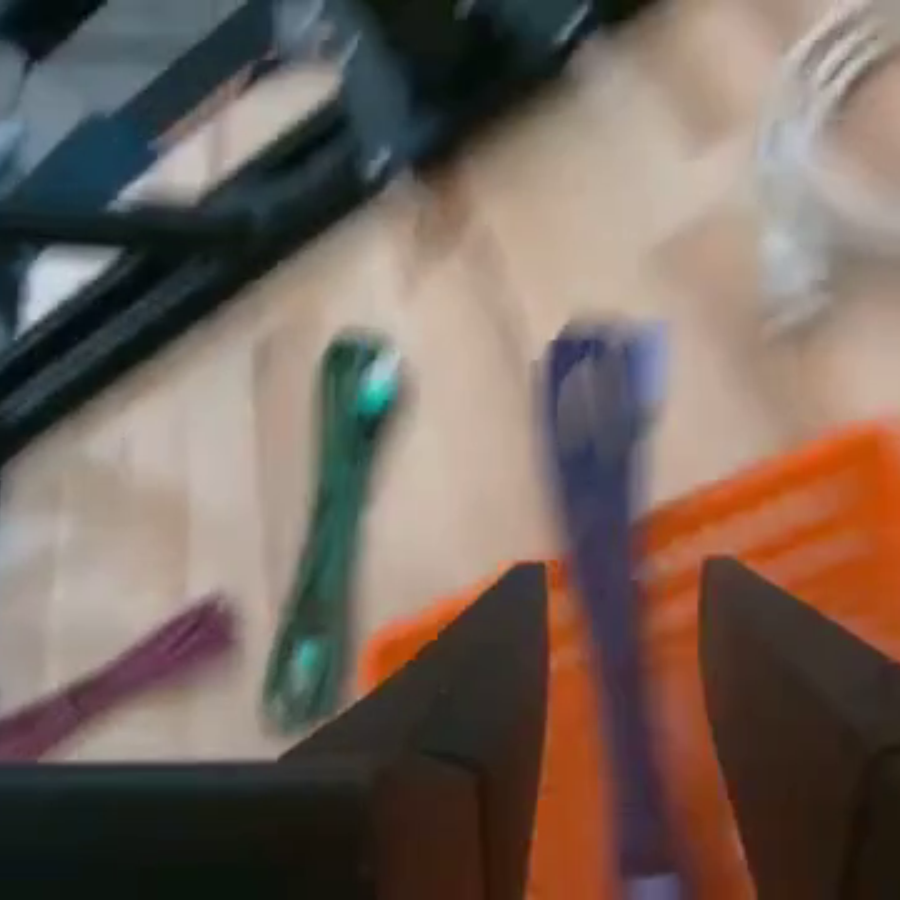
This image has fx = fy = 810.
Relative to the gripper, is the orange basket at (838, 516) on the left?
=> No.
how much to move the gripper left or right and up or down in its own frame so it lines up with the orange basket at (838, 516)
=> Right: 62 millimeters, then down: 30 millimeters.
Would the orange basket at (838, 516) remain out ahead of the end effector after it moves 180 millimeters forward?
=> No.
